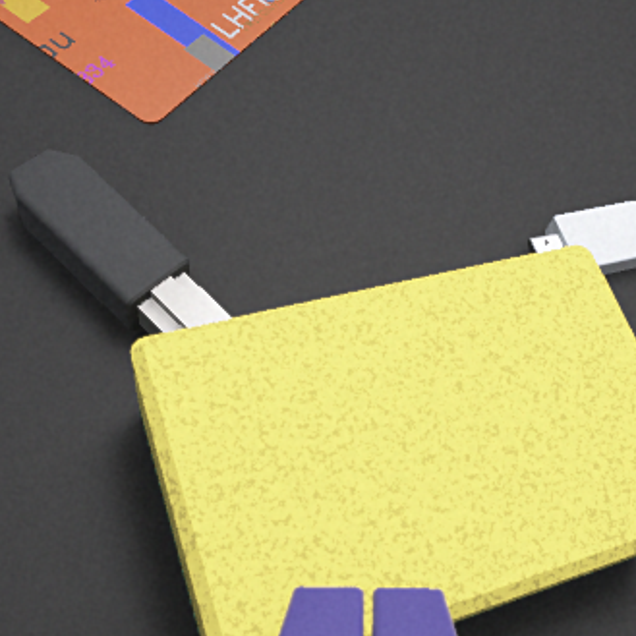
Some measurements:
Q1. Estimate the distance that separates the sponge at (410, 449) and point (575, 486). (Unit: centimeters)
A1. approx. 2.8 centimetres

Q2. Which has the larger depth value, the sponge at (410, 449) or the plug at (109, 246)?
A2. the plug

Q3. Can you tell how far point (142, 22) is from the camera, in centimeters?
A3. approx. 19.6 centimetres

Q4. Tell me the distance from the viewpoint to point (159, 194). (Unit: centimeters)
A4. approx. 17.5 centimetres

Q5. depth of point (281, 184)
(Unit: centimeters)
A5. approx. 18.1 centimetres

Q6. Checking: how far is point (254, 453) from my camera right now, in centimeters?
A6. approx. 12.0 centimetres

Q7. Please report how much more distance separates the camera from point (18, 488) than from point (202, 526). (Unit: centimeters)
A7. approx. 2.7 centimetres

